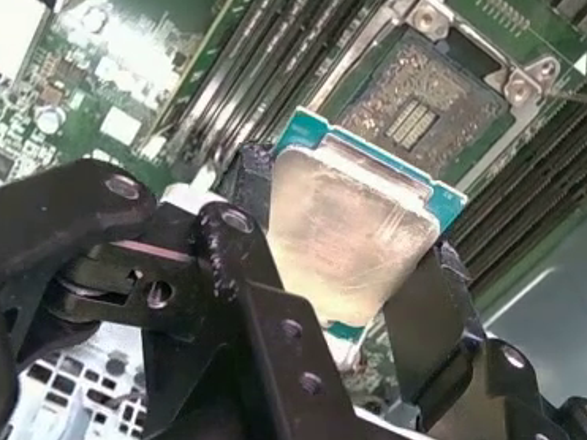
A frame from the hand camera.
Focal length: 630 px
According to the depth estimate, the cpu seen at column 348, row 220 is 14.5 cm from the camera.
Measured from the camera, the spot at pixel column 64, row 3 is 17.1 cm away.
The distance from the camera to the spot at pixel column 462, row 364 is 11.9 cm.
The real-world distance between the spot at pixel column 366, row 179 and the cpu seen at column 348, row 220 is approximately 1.1 cm.
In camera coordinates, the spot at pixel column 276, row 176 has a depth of 14.0 cm.
